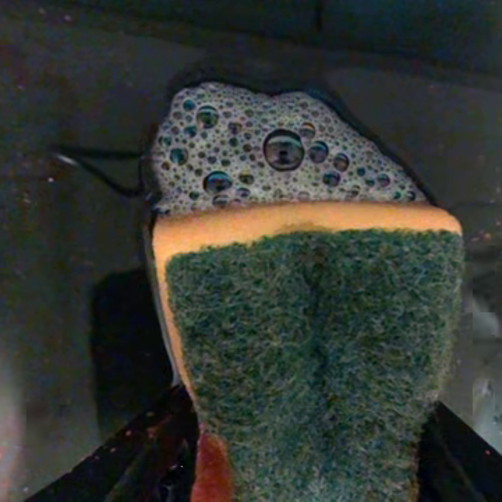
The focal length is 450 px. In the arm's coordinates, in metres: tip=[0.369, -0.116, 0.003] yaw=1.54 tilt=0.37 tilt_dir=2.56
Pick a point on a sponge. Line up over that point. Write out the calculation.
Sponge: at (315, 350)
Spot straight below the gripper: (293, 412)
Gap right in the picture: about 0.001 m
Gap up in the picture: about 0.019 m
Picture right, in the arm's axes = (cos(yaw), sin(yaw)) = (cos(1.54), sin(1.54)) = (0.031, 1.000)
Picture up, in the arm's axes = (-sin(yaw), cos(yaw)) = (-1.000, 0.031)
Move = gap right * picture right + gap up * picture up = 0.001 * (0.031, 1.000) + 0.019 * (-1.000, 0.031) = (-0.019, 0.002) m
New position = tip + move = (0.369, -0.116) + (-0.019, 0.002) = (0.350, -0.114) m
Length of the move = sqrt((-0.019)^2 + 0.002^2) = 0.019 m
Lined up to begin with (within 0.02 m)? 0.019 < 0.02, so yes
